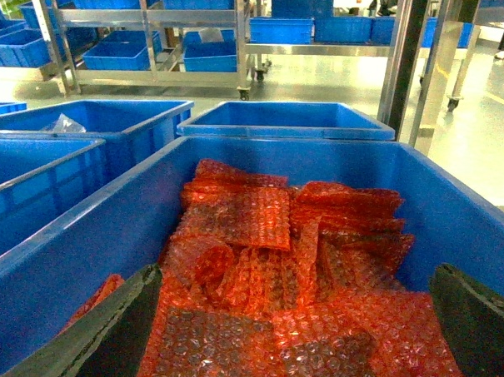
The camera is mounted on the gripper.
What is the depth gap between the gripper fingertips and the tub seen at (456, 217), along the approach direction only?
About 19.4 centimeters.
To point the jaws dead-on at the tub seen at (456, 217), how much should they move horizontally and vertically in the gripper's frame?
Move 17.5 centimeters right and 10.7 centimeters down.
